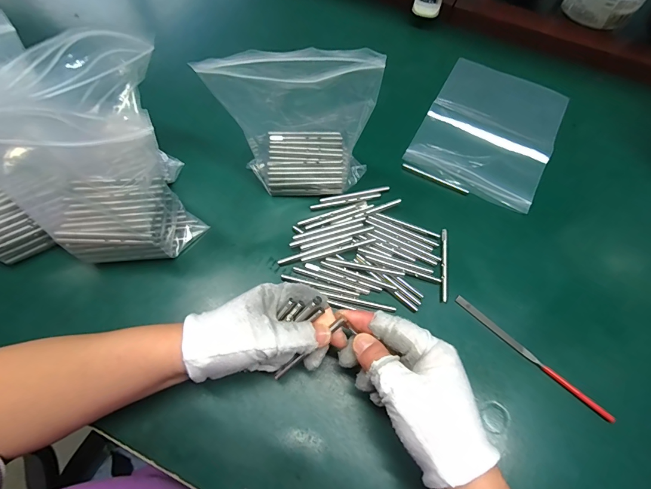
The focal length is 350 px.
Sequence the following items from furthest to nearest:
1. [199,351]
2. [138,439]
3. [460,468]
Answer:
[138,439] > [199,351] > [460,468]

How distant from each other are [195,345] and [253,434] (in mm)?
101

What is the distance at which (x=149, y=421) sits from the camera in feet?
0.991

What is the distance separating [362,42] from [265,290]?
1.319 ft

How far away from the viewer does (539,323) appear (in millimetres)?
343

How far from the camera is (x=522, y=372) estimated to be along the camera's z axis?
0.324 meters

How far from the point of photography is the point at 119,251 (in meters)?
0.332

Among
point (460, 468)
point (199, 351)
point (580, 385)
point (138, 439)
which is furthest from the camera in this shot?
point (580, 385)

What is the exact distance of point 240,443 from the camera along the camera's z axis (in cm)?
29.6

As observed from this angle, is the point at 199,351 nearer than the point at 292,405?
Yes

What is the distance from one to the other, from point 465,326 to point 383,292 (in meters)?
0.085

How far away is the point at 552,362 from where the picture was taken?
335mm

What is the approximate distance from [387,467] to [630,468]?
0.201 m

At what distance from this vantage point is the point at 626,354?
1.101ft

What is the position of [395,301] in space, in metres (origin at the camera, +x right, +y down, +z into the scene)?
(0.068, 0.055, 0.344)

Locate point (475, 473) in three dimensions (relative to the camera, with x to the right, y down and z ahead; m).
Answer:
(0.088, 0.135, 0.209)

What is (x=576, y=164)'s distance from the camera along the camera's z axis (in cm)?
40.7

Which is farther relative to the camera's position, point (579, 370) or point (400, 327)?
point (579, 370)

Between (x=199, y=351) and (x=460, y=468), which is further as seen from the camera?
(x=199, y=351)

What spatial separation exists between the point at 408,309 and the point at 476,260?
0.092m

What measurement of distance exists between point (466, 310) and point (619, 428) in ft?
0.510

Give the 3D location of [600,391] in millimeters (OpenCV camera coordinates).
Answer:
(253, 135, 326)

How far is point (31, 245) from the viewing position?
1.148ft
